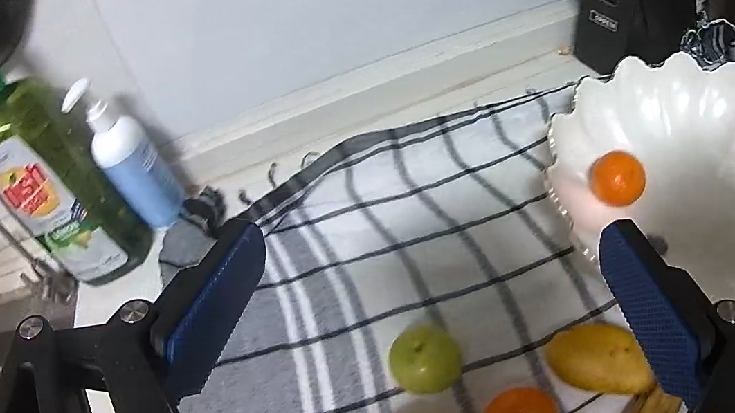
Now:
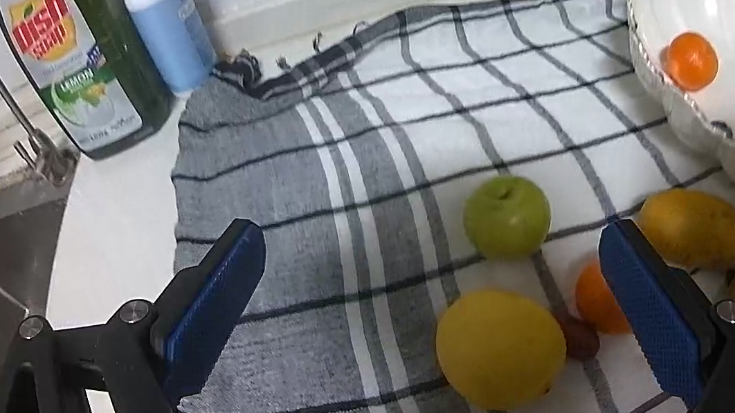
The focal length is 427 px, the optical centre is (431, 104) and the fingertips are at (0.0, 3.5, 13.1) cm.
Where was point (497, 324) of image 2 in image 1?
out of view
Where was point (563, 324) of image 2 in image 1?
out of view
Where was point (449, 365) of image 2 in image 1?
out of view
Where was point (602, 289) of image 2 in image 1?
out of view
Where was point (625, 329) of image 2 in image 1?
out of view
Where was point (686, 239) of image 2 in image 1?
[585, 375]
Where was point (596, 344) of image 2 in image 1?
out of view
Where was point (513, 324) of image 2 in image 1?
out of view
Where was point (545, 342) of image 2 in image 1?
out of view
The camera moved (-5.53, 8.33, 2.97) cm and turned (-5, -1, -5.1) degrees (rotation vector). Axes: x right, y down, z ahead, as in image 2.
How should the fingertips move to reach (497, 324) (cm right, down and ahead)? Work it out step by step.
Match in image 1: out of view, so can't triangulate
Estimated depth ≈ 16.1 cm
Right of the camera ≈ 2.8 cm
Down from the camera ≈ 9.3 cm
From the fingertips = (right, down, depth) − fingertips = (2.8, 9.3, 16.1) − (0.0, 3.5, 13.1) = (2.8, 5.8, 3.0) cm
If I closed now, would that point be between the fingertips? no
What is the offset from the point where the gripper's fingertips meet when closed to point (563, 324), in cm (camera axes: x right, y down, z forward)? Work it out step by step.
Match in image 1: out of view, so can't triangulate
Estimated depth ≈ 18.7 cm
Right of the camera ≈ 6.6 cm
Down from the camera ≈ 11.1 cm
From the fingertips = (right, down, depth) − fingertips = (6.6, 11.1, 18.7) − (0.0, 3.5, 13.1) = (6.6, 7.6, 5.6) cm
If I closed now, would that point be between the fingertips? no
